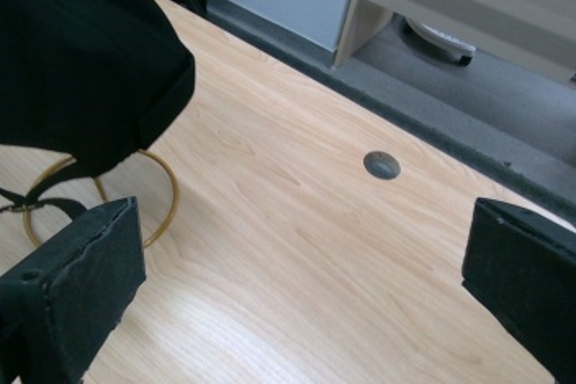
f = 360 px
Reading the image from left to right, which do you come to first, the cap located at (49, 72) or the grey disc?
The cap.
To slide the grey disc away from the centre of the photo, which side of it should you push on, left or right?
Left.
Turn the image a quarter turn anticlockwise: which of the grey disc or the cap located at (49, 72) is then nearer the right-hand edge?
The grey disc.
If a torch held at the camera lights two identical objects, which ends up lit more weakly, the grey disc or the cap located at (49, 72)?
The grey disc.
